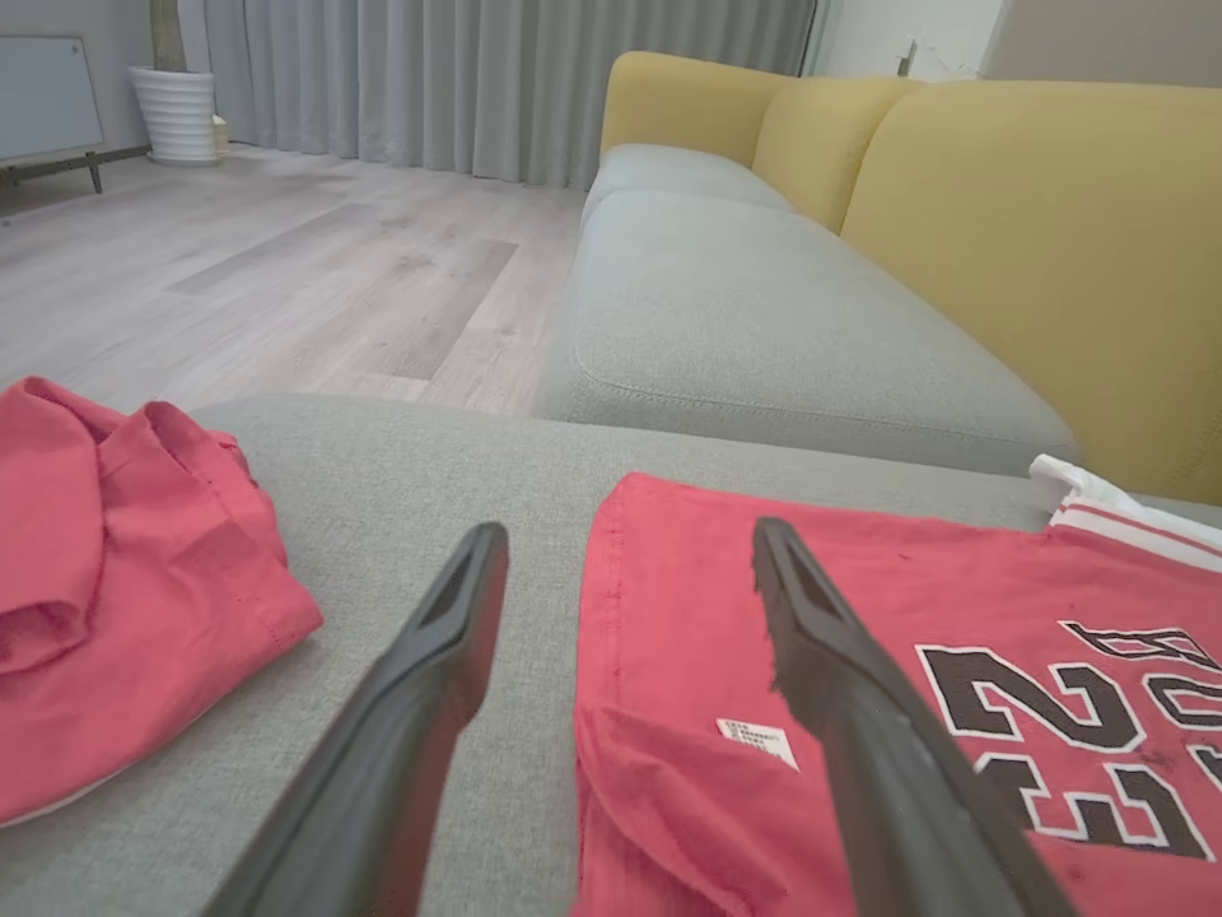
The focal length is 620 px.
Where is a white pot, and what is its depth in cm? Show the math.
Position in the image: (176, 93)
Opposite edges: (144, 117), (212, 113)
Apparent size = √((212 − 144)² + (117 − 113)²) = 68 px
Physical size ≈ 28.4 cm
Distance from the camera = focal length × physical size ÷ apparent size = 620 × 28.4 ÷ 68 = 258.9 cm
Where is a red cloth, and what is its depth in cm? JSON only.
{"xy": [69, 596], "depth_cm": 19.3}
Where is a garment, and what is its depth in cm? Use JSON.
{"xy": [1104, 638], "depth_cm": 28.0}
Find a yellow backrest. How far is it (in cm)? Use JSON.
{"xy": [1171, 240], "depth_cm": 60.6}
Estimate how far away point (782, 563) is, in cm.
9.4
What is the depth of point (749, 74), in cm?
249.6
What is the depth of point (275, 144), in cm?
339.5
